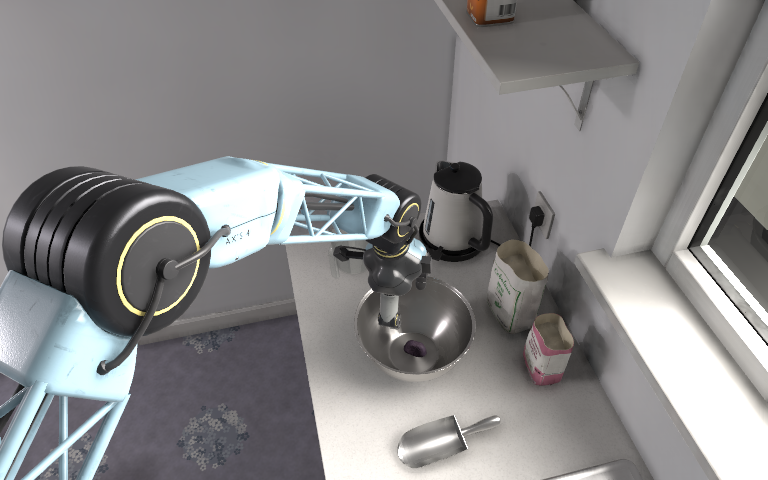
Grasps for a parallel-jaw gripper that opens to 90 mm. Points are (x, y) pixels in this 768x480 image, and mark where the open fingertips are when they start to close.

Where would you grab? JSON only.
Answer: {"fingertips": [[396, 350], [434, 354]]}

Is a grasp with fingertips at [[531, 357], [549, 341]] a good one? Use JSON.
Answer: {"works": true}

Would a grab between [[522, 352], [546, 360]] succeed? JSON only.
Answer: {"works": false, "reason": "finger_hits_object"}

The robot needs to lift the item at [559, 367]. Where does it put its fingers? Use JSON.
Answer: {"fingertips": [[524, 338], [548, 344]]}

